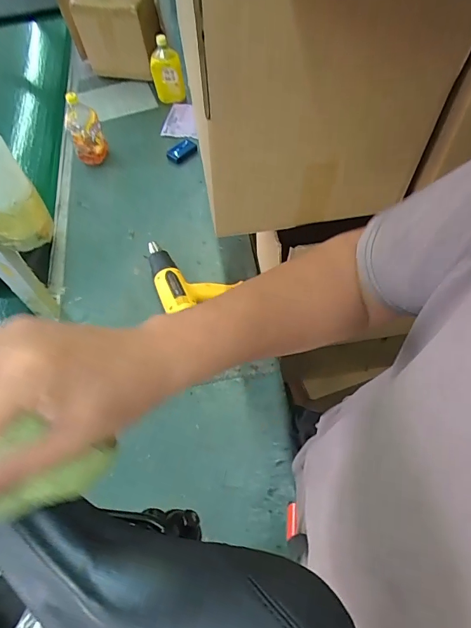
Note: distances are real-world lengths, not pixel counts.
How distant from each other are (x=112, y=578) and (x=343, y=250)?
316mm

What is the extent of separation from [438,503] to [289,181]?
0.47 metres

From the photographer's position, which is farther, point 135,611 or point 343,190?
point 343,190

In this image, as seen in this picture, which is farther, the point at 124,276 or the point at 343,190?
the point at 124,276

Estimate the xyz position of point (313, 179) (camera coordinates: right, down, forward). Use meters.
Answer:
(0.116, -0.200, 0.597)

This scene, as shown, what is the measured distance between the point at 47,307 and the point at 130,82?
1.17 meters

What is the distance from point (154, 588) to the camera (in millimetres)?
212

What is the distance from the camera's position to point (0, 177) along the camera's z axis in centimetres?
68.3

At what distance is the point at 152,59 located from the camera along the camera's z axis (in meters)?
1.48

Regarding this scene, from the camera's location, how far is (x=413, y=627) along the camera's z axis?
0.761ft

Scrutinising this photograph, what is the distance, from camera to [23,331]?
0.726ft

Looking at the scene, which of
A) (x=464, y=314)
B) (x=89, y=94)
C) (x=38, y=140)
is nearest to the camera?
(x=464, y=314)

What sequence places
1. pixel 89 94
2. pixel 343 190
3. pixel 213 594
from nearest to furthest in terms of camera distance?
pixel 213 594 → pixel 343 190 → pixel 89 94

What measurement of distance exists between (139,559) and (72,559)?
0.120ft

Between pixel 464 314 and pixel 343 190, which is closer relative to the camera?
pixel 464 314

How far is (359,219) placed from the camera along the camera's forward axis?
26.34 inches

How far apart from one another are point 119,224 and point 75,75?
102.3cm

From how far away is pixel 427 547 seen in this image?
222 mm

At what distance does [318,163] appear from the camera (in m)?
0.57

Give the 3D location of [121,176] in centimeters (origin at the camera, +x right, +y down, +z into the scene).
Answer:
(-38.5, -46.6, 135.0)

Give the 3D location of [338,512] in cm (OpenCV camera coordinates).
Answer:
(8.7, 16.9, 33.8)

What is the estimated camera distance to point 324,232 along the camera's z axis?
0.67 m

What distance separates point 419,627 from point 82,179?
1.40 meters
